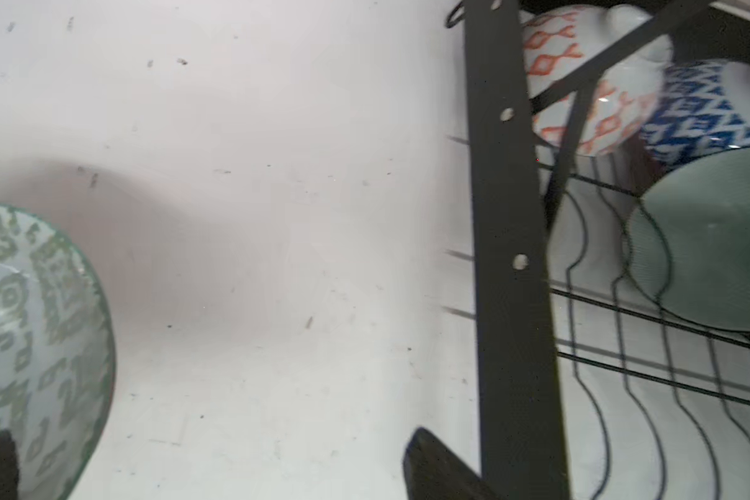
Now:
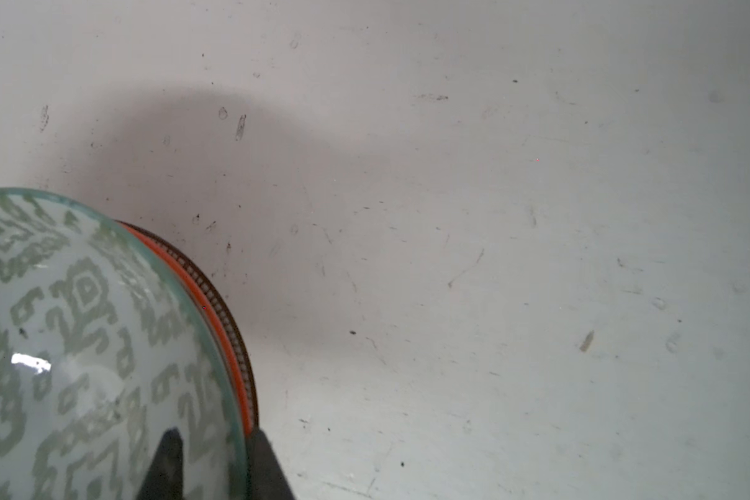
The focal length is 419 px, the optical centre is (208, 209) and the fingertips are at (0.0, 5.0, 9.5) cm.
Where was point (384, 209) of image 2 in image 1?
[192, 242]
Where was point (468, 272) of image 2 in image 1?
[244, 282]
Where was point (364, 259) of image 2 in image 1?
[179, 275]
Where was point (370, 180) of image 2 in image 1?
[183, 222]
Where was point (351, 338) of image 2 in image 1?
[168, 330]
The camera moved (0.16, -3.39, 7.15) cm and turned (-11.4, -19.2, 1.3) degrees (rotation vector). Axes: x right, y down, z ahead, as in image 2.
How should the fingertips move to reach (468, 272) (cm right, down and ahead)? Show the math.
Match in image 1: (244, 282)
Lens distortion: small
Without the rotation = (244, 282) rotated by (11.4, 19.2, -1.3) degrees = (395, 197)
Parallax in y = 197 - 272 = -75 px
Pixels from centre = 197 - 209 = -12 px
Depth = (focal length * move down - pixels from centre * move ahead) / parallax = (419 * (-3.39) - (-12) * 7.15) / (-75) = (-1420.41 - (-85.8)) / (-75) = -1334.61 / (-75) = 17.8 cm
Right of the camera ~ 11.1 cm
Down from the camera ~ 2.5 cm
Offset = (right, down, depth) - fingertips = (11.1, 2.5, 17.8) - (0.0, 5.0, 9.5) = (11.1, -2.5, 8.3) cm
Between the fingers? no
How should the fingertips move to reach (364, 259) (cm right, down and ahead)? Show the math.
Match in image 1: (179, 275)
Lens distortion: small
Without the rotation = (179, 275) rotated by (11.4, 19.2, -1.3) degrees = (323, 190)
Parallax in y = 190 - 259 = -69 px
Pixels from centre = 190 - 209 = -19 px
Depth = (focal length * move down - pixels from centre * move ahead) / parallax = (419 * (-3.39) - (-19) * 7.15) / (-69) = (-1420.41 - (-135.85)) / (-69) = -1284.56 / (-69) = 18.6 cm
Right of the camera = (x - centre x) * depth / focal length = (364 - 208) * 18.6 / 419 = 6.9 cm
Down from the camera = (y - centre y) * depth / focal length = (259 - 209) * 18.6 / 419 = 2.2 cm
Offset = (right, down, depth) - fingertips = (6.9, 2.2, 18.6) - (0.0, 5.0, 9.5) = (6.9, -2.8, 9.1) cm
Between the fingers? no
